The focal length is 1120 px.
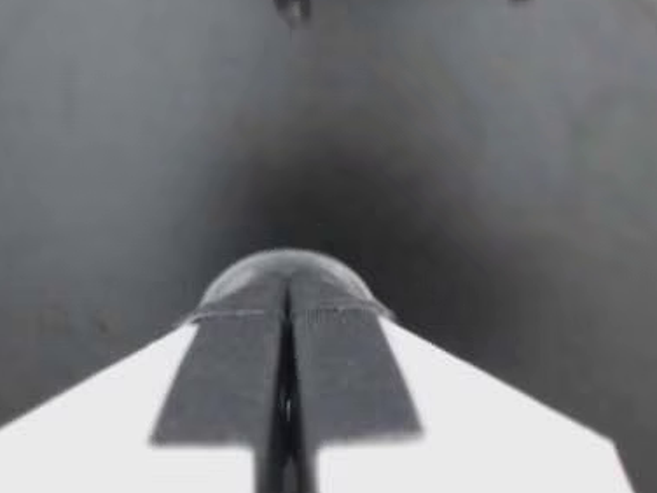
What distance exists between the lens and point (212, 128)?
1.125 ft

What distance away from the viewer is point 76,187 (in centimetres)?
32.9

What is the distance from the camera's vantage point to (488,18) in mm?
371

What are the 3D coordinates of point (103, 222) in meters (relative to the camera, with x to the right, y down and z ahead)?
(-0.065, -0.007, 0.322)

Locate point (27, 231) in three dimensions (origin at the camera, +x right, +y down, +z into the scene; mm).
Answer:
(-87, -4, 320)

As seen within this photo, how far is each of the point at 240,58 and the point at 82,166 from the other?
6.4 centimetres

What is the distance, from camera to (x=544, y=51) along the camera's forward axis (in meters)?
0.362

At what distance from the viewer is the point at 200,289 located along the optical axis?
308mm

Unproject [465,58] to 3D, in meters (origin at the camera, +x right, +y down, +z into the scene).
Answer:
(0.044, -0.061, 0.361)

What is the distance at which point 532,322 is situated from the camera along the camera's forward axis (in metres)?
0.304

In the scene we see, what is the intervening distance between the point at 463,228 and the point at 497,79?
2.37 inches

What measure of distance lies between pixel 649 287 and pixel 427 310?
0.062 metres

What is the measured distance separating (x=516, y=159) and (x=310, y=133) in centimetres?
6.3

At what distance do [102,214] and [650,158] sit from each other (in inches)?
6.46

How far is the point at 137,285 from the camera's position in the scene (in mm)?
309

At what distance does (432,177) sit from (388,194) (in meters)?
0.015

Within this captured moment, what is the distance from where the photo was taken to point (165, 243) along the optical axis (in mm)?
317

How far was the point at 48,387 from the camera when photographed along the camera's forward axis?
0.954ft
